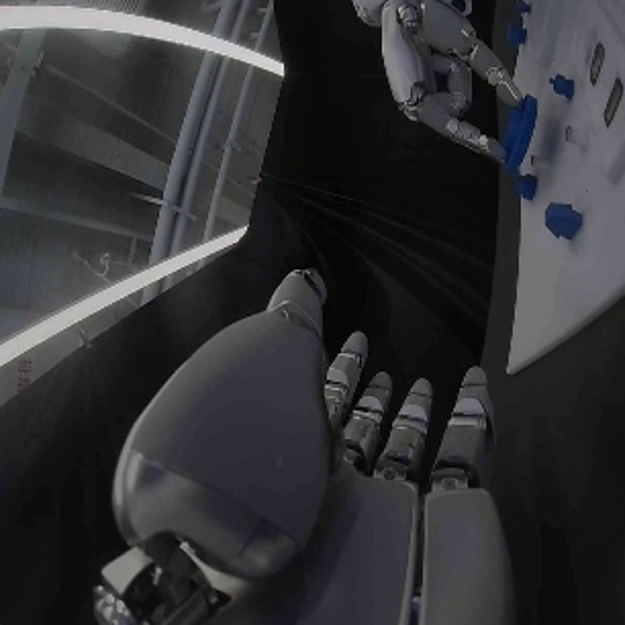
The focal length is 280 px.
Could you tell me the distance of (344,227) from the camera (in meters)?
1.144

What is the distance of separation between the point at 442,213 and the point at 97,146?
83.58 inches

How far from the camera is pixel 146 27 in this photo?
96.7 cm

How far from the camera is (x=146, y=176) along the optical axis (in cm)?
184.2

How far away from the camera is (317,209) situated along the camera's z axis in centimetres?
122.2

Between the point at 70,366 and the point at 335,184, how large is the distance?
121.9 cm

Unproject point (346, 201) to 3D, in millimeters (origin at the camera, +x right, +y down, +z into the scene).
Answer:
(156, -396, 1218)

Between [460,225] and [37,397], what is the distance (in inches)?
59.86

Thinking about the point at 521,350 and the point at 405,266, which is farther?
the point at 405,266

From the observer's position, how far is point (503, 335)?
0.209 m

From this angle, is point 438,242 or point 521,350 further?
point 438,242

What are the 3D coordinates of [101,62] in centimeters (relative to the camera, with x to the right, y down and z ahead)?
(-150.9, -147.5, 132.9)

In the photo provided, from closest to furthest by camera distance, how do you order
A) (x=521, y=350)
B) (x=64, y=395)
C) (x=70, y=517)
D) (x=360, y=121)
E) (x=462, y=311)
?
1. (x=521, y=350)
2. (x=70, y=517)
3. (x=64, y=395)
4. (x=462, y=311)
5. (x=360, y=121)

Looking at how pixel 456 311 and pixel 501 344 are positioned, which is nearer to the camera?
pixel 501 344

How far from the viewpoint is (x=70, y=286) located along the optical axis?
171.9cm

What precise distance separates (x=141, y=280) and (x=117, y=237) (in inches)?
35.51

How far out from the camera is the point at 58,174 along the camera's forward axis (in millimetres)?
1320

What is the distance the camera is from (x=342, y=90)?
3.988ft

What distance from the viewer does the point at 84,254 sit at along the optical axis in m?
1.739

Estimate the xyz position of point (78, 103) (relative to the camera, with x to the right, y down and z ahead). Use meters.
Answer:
(-1.620, -1.184, 1.294)

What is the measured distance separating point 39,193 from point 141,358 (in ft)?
5.124

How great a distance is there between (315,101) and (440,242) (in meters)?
0.845

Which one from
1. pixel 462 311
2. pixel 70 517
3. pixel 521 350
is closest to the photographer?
pixel 521 350
